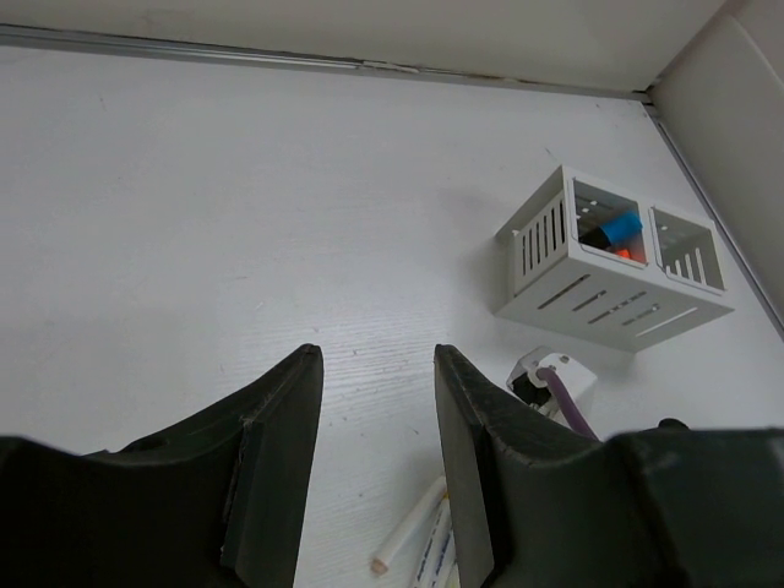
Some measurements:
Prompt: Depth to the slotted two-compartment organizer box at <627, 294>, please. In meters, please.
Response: 0.444 meters.

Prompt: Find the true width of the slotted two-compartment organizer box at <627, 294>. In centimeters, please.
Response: 16.2 centimeters.

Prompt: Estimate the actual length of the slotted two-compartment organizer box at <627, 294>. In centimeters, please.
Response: 23.1 centimeters.

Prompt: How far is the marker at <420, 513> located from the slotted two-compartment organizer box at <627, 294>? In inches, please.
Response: 10.7 inches.

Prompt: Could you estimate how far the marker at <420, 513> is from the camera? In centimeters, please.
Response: 39.8 centimeters.

